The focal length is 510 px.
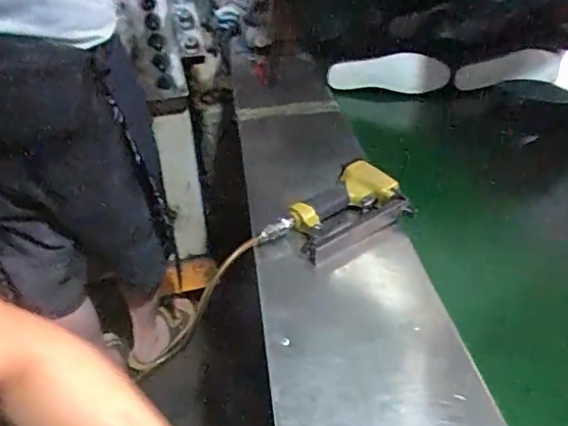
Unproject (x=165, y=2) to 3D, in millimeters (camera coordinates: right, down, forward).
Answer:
(-311, -553, 1324)

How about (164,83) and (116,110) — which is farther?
(164,83)

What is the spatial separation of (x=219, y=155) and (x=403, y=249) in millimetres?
948

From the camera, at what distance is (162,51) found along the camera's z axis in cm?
129.8

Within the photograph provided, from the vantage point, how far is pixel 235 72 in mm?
1444

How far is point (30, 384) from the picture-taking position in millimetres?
396

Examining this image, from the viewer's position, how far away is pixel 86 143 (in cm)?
86.9

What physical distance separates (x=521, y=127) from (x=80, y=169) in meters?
0.894

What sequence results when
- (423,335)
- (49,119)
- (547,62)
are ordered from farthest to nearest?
(547,62) → (49,119) → (423,335)

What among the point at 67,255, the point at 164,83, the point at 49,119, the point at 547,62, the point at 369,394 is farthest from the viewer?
the point at 164,83

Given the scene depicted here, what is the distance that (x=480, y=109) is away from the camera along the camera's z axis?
1169 mm

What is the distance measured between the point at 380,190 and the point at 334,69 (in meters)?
0.574

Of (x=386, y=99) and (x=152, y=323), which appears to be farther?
(x=152, y=323)

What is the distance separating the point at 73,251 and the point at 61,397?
2.230ft

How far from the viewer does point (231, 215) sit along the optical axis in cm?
161.6

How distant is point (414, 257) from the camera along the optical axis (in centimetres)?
69.2

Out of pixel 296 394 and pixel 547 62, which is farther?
pixel 547 62

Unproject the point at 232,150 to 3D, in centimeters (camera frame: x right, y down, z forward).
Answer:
(-15.4, -18.8, 150.8)

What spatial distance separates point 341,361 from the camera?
0.564 m

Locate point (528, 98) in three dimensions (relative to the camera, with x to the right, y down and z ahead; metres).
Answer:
(0.519, -0.243, 1.074)

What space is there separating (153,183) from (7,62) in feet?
1.045

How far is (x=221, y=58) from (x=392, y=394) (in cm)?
117.7

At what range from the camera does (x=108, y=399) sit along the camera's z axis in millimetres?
395
